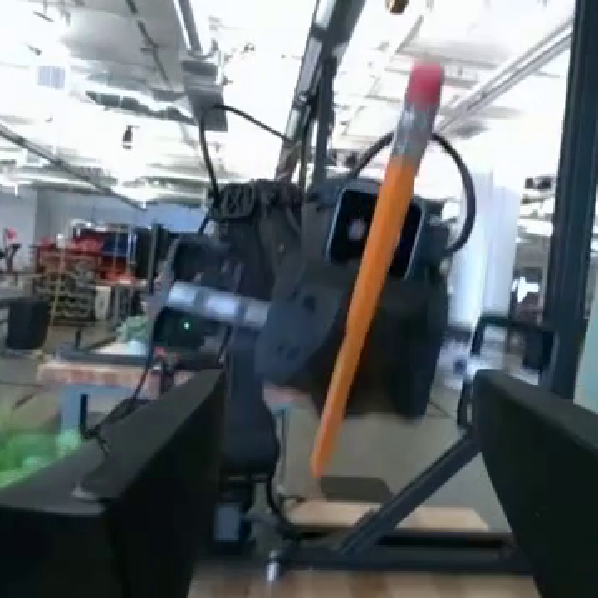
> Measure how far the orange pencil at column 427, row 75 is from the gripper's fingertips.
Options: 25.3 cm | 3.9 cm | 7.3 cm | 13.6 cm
7.3 cm
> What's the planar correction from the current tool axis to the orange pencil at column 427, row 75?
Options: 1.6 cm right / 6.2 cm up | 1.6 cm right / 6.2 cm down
1.6 cm right / 6.2 cm up
